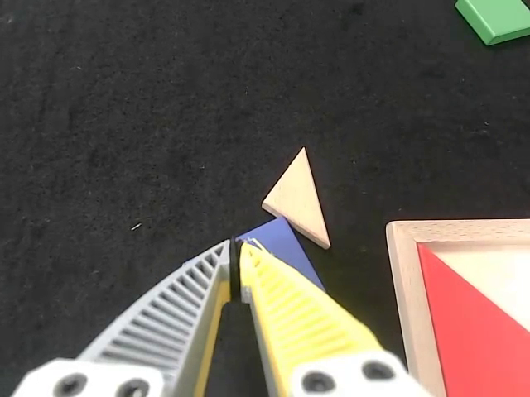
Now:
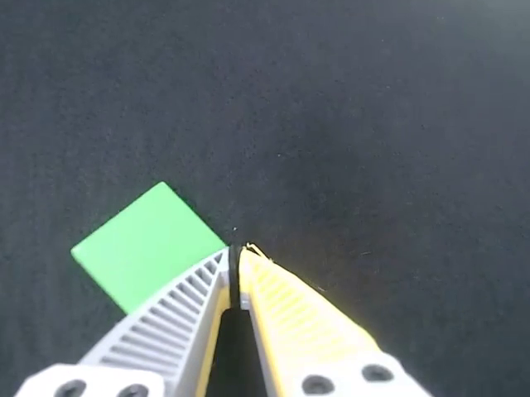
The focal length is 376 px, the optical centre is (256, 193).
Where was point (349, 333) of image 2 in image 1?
on the gripper
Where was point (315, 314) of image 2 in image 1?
on the gripper
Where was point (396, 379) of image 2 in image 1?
on the gripper
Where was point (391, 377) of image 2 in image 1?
on the gripper
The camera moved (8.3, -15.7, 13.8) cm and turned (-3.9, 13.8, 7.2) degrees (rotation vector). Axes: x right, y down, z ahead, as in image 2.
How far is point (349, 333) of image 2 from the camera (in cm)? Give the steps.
Match in image 1: it moves with the camera, so can't triangulate
Depth ~ 8.7 cm
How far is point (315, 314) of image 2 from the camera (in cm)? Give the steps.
Match in image 1: it moves with the camera, so can't triangulate
Depth ~ 9.4 cm
